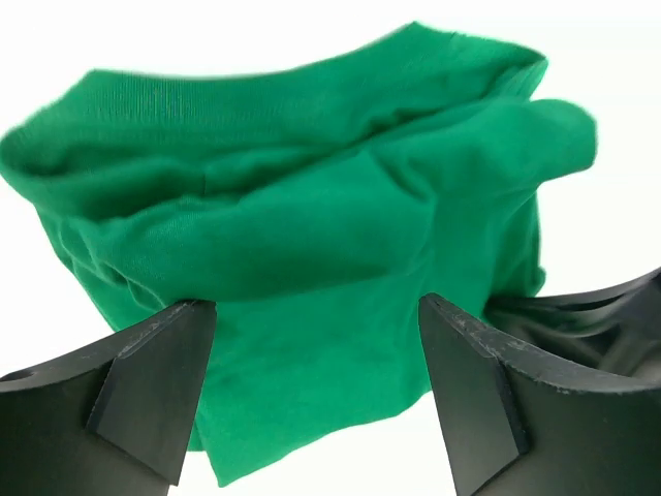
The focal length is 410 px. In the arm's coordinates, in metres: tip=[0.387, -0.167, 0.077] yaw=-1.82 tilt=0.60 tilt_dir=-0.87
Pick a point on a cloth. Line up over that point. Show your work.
Cloth: pixel (317, 195)
Going straight down, the gripper lands at: (307, 284)
Offset right in the picture ≈ 0.007 m
Offset up in the picture ≈ 0.034 m
Picture right, in the arm's axes = (cos(yaw), sin(yaw)) = (cos(-1.82), sin(-1.82)) = (-0.247, -0.969)
Picture up, in the arm's axes = (-sin(yaw), cos(yaw)) = (0.969, -0.247)
Move = offset right × picture right + offset up × picture up = 0.007 × (-0.247, -0.969) + 0.034 × (0.969, -0.247) = (0.031, -0.015) m
Target = tip + move = (0.387, -0.167) + (0.031, -0.015) = (0.418, -0.182) m
Length of the move = √(0.031² + (-0.015)²) = 0.034 m
Lined up before moving (within 0.02 m)? 0.034 ≥ 0.02, so no
